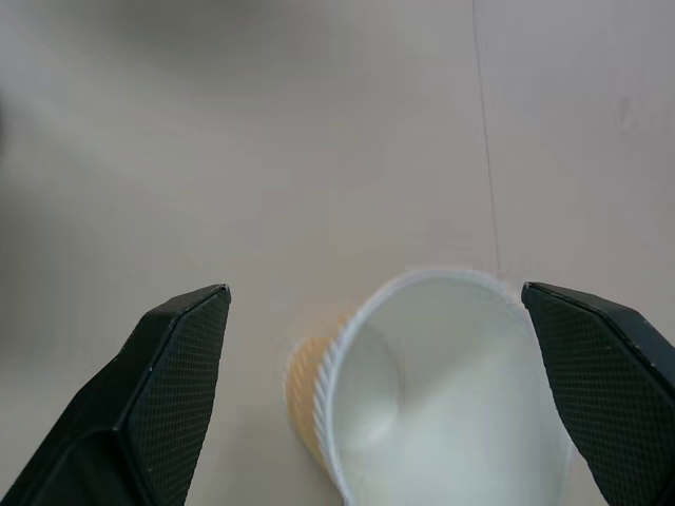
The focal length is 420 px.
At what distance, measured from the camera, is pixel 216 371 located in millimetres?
90

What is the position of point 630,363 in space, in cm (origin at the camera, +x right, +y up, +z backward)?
(4.6, -1.7, -6.4)

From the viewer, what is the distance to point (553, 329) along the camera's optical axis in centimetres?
8.9

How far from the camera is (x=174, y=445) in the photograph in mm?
67

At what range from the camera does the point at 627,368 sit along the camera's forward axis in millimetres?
65

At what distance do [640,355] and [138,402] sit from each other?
0.074m

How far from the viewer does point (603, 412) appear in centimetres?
7.1

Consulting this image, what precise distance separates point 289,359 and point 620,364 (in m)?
0.130

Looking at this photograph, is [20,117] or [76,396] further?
[20,117]

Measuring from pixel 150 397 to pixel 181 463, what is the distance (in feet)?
0.056

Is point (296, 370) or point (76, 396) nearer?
point (76, 396)

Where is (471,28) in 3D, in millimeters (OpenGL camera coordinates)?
(94, 149, -275)

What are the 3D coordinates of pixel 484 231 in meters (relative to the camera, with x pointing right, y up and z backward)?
(0.089, 0.013, -0.242)

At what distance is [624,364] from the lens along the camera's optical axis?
0.065 m

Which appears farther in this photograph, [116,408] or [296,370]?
[296,370]

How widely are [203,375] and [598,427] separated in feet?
0.239

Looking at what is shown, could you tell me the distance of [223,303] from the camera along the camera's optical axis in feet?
0.317

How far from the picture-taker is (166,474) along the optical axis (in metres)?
0.064

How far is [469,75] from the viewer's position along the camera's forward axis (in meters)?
0.266

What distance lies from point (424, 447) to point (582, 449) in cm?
11.7
